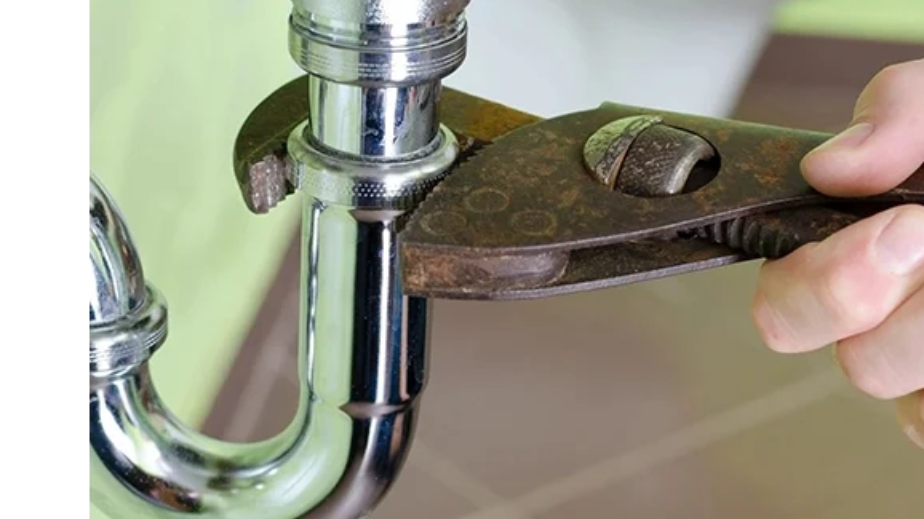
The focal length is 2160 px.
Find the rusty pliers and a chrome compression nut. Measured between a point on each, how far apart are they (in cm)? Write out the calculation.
Rusty pliers: pixel (600, 194), depth ≈ 52.4 cm
Chrome compression nut: pixel (381, 55), depth ≈ 51.0 cm
Difference across the image ≈ 6.1 cm
Depth difference = 52.4 − 51.0 = 1.4 cm
Distance = √(difference across the image² + depth difference²) = √(6.1² + 1.4²) = 6.3 cm
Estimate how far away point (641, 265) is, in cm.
52.5
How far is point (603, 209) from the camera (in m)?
0.519
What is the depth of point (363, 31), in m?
0.507
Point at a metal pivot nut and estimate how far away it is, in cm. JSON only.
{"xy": [649, 157], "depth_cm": 53.3}
